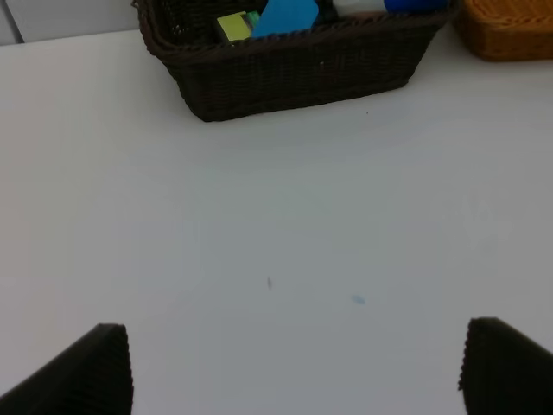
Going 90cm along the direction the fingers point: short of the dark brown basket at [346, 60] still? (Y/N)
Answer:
N.
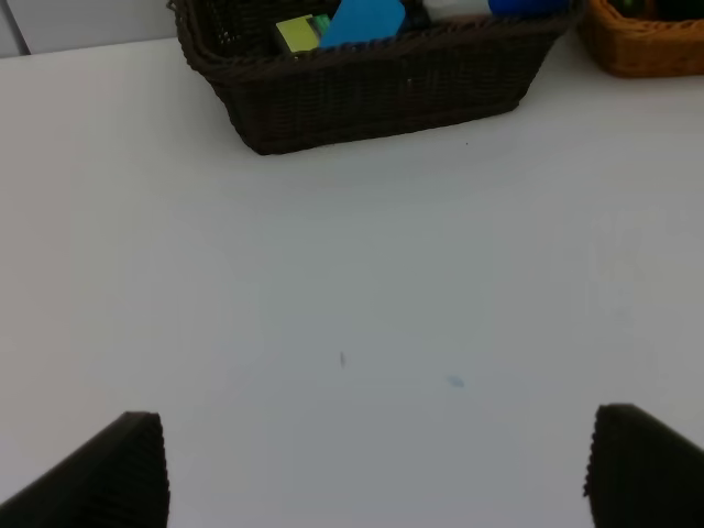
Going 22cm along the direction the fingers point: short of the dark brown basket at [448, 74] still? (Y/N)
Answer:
Y.
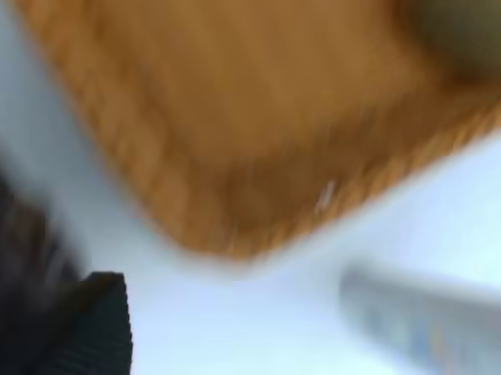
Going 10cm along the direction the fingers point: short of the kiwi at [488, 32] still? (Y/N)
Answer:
Y.
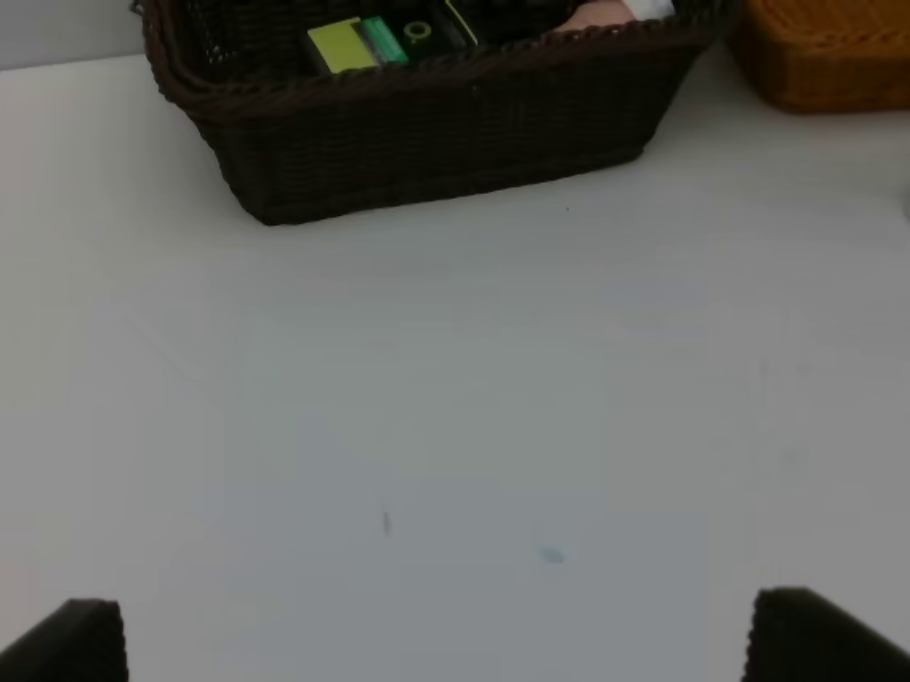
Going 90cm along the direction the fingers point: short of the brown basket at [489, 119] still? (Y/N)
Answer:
N.
